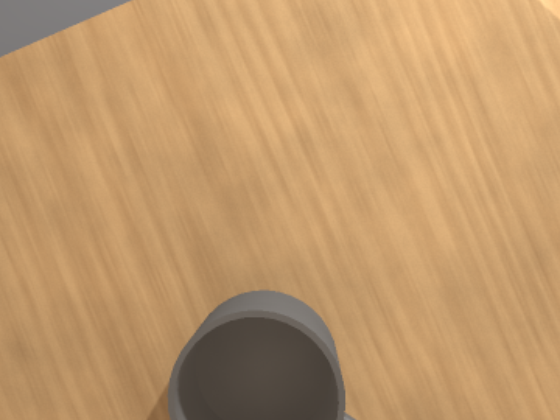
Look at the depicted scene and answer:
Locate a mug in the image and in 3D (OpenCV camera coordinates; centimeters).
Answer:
[266, 395], at (-0.7, 9.8, 49.6)

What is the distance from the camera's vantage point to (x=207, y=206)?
499 mm

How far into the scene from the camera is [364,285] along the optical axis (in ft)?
1.63

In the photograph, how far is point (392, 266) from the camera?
497 mm

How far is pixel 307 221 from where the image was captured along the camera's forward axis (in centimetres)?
49.8

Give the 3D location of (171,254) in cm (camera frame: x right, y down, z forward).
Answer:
(-5.8, 2.4, 50.0)

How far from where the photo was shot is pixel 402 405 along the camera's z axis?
0.50 meters

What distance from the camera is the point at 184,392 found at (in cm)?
44.8

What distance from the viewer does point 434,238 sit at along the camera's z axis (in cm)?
49.6

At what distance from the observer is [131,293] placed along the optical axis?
50.1cm

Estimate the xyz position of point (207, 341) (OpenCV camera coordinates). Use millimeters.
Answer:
(-38, 69, 496)
